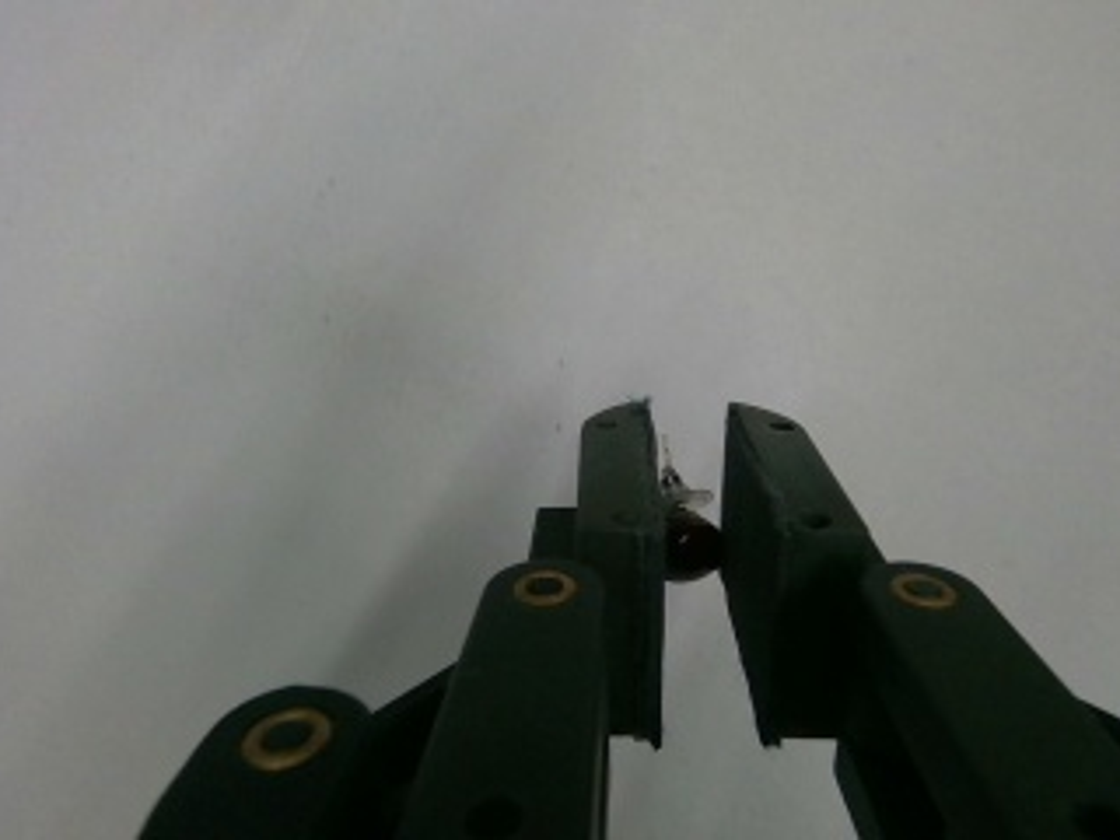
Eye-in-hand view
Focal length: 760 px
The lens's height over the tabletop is 5.8 inches.
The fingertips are 1.4 inches off the tabletop.
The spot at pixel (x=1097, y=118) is 0.0 inches above the tabletop.
